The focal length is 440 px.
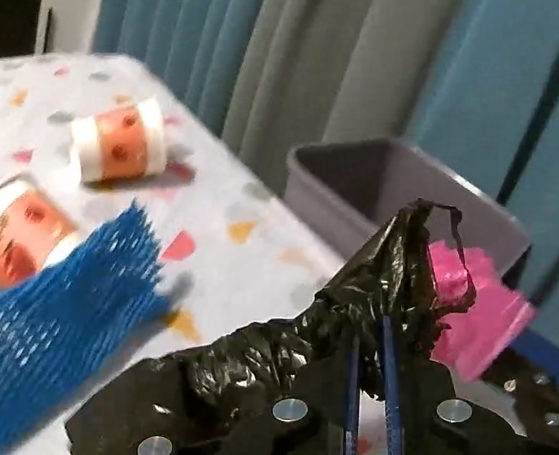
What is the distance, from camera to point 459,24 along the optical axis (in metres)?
0.48

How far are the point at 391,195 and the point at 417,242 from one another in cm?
47.4

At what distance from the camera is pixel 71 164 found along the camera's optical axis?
0.39 m

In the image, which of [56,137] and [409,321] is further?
[56,137]

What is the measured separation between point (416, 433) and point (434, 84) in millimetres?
546

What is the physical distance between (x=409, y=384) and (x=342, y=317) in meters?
0.04

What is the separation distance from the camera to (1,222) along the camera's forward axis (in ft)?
0.73

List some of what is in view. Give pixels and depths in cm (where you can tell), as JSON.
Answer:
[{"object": "pink bag", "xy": [480, 310]}, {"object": "crumpled black plastic bag", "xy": [306, 345], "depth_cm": 13.0}, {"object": "blue foam net", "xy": [43, 329]}, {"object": "patterned table", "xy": [250, 222], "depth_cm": 39.1}, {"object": "bin", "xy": [370, 179], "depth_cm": 57.1}]

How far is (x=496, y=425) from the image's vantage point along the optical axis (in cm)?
6.7

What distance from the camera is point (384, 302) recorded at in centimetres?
12.4

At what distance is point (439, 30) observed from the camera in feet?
1.65

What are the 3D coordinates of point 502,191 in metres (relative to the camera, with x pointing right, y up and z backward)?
(0.287, 0.047, -0.509)

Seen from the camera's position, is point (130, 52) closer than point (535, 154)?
No

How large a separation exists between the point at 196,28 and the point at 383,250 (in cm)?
77.5

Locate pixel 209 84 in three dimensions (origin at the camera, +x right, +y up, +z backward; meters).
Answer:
(-0.129, 0.244, -0.726)

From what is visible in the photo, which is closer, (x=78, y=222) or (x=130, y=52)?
(x=78, y=222)

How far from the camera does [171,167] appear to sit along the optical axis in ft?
1.40

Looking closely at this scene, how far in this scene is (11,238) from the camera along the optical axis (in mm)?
223
